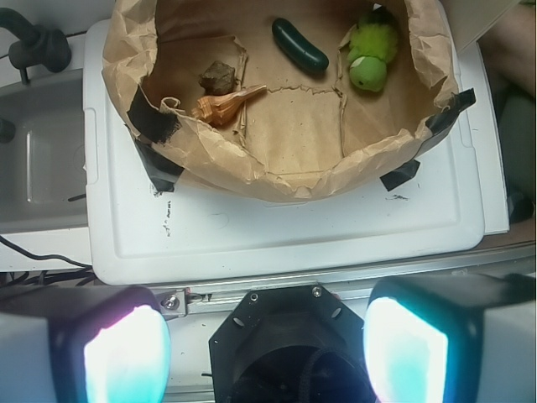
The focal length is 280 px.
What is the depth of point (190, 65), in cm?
29.1
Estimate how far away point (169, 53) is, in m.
0.29
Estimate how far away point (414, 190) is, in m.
0.28
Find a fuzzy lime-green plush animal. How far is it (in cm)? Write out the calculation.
Position in the image: (373, 37)
Edge pixels: (349, 45), (396, 52)
Span in the image = √((396 - 349)² + (52 - 45)²) = 48 px
Physical span ≈ 4.5 cm
Distance from the camera = focal length · physical span / span in the image = 280 · 4.5 / 48 = 26.2 cm
